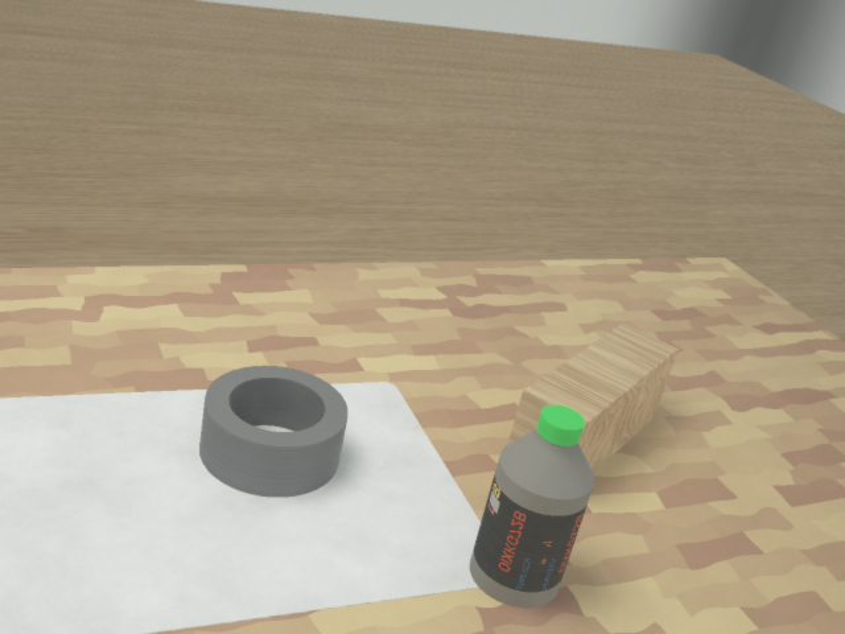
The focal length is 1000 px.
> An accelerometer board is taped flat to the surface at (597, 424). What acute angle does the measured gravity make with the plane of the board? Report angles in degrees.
1 degree
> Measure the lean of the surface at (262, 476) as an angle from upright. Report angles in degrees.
0 degrees
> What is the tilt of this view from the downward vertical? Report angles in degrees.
63 degrees
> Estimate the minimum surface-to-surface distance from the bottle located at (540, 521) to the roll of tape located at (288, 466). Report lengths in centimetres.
12.9cm
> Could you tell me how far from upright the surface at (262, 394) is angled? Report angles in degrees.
0 degrees
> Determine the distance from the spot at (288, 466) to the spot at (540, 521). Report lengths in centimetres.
19.8cm
